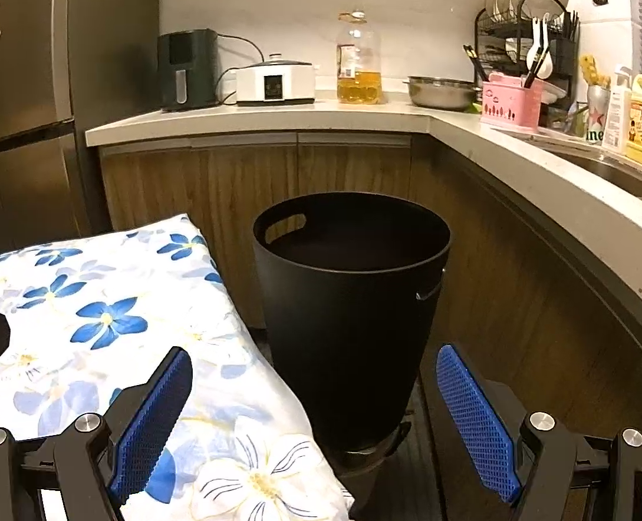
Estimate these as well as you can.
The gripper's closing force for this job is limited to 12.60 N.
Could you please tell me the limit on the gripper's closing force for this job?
12.60 N
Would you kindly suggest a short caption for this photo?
Gripper facing a kitchen corner
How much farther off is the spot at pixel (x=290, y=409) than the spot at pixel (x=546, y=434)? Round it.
Roughly 20cm farther from the camera.
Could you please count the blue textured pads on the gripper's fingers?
There are two blue textured pads.
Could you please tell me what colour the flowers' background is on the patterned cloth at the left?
White
